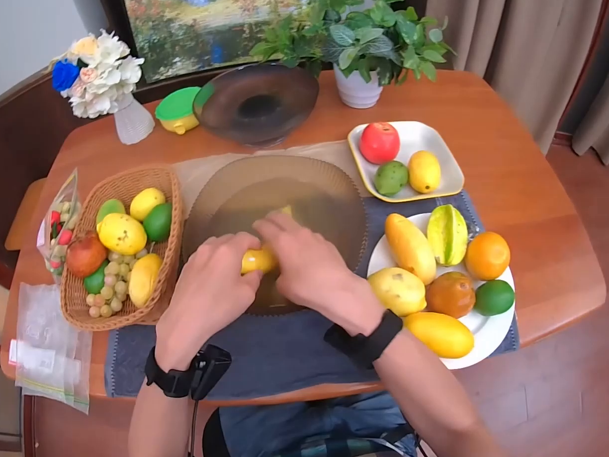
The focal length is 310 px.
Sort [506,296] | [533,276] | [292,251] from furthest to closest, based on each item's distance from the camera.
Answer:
[533,276], [506,296], [292,251]

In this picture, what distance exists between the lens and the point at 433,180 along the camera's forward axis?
0.488 metres

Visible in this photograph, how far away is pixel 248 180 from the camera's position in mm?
472

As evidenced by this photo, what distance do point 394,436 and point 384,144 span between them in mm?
523

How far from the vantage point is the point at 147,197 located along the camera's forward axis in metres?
0.490

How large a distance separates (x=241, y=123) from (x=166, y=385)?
49.4 cm

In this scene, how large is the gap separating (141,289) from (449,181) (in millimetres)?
544

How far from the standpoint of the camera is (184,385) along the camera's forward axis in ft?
0.863

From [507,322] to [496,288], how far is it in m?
0.071

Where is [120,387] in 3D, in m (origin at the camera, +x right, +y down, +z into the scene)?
(-0.286, 0.250, 0.371)

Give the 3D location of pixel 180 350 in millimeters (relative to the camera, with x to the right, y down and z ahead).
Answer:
(-116, 116, 257)

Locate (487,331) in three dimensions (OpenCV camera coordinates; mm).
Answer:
(279, 152, 384)

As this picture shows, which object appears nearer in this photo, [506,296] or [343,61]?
[506,296]

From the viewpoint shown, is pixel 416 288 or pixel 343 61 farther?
pixel 343 61

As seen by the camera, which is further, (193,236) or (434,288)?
(193,236)

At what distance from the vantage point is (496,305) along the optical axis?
37.2 centimetres

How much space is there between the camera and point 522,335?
390mm

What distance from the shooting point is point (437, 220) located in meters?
0.447

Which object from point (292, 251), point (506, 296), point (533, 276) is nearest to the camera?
point (292, 251)

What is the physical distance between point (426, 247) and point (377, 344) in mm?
190

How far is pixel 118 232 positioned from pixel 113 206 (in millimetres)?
110

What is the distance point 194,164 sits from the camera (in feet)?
1.958

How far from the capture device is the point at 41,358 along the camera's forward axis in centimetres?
36.5
